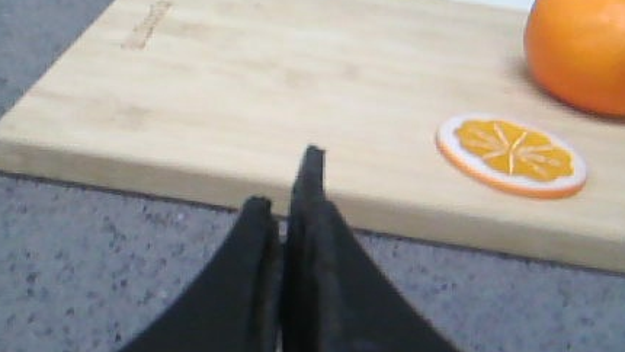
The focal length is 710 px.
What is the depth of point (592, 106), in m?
0.330
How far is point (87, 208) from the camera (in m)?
0.249
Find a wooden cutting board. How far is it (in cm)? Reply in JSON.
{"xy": [194, 95], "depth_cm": 29.9}
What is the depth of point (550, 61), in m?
0.333
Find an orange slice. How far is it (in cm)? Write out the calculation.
Position in the image: (516, 157)
Endpoints: (438, 129), (583, 182)
Size in the image = √((583 - 438)² + (182 - 129)²) = 154 px
Actual size ≈ 5.7 cm
Depth = focal length · actual size / size in the image = 710 · 5.7 / 154 = 26.3 cm
